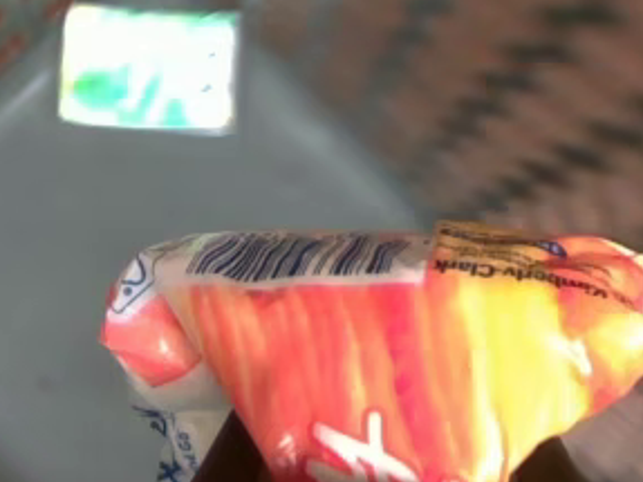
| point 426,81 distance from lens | 257 millimeters |
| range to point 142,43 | 320 millimeters |
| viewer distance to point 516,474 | 72 millimeters |
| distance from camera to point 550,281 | 81 millimeters |
